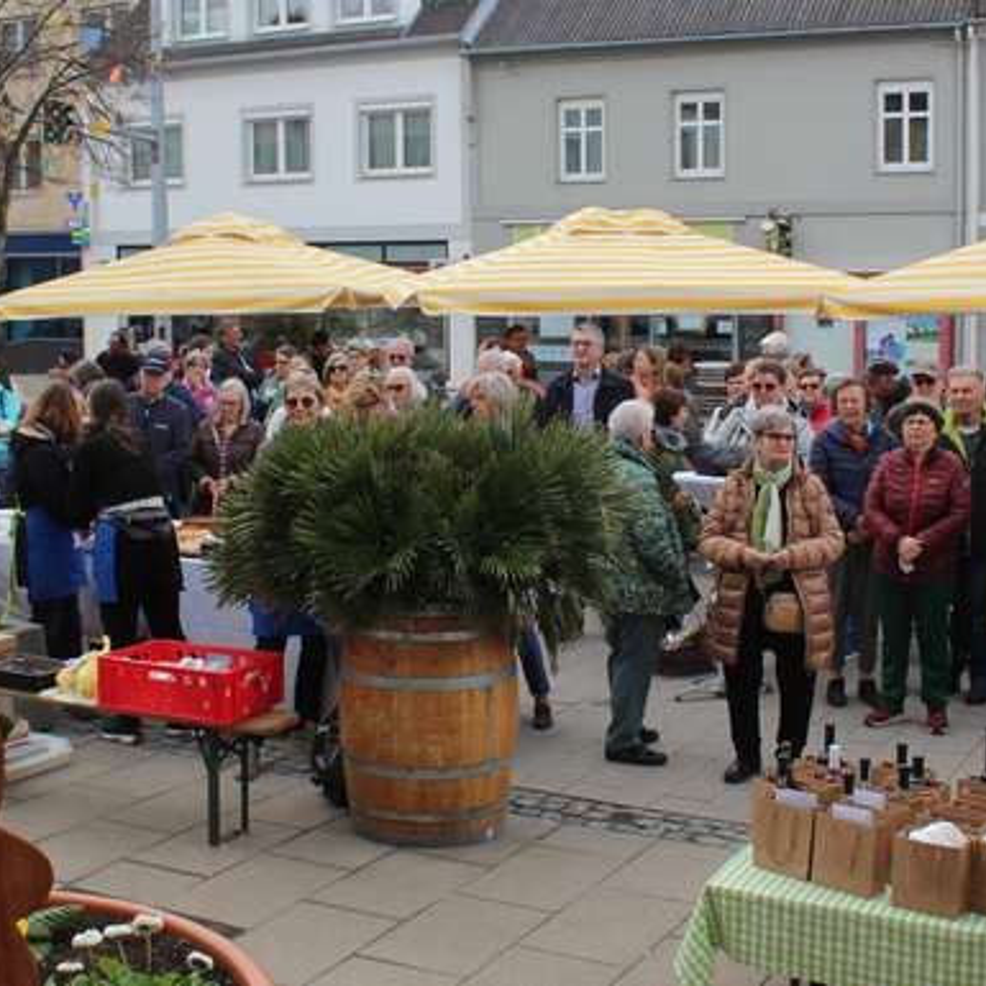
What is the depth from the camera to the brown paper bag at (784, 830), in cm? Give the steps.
Edges: (784, 787), (784, 875)
True span across the line of sight ≈ 23.6 cm
Apparent span = 875 - 787 = 88 px
Focal length ≈ 1780 px
Distance from the camera = focal length · true span / apparent span = 1780 · 23.6 / 88 = 477.4 cm
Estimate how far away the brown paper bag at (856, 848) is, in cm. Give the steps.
Edges: (851, 819), (851, 894)
True span across the line of sight ≈ 19.3 cm
Apparent span = 894 - 819 = 75 px
Distance from the camera = focal length · true span / apparent span = 1780 · 19.3 / 75 = 458.1 cm
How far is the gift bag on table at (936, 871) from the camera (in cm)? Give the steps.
Edges: (890, 876), (971, 876)
True span across the line of sight ≈ 20.3 cm
Apparent span = 971 - 890 = 81 px
Distance from the camera = focal length · true span / apparent span = 1780 · 20.3 / 81 = 446.1 cm
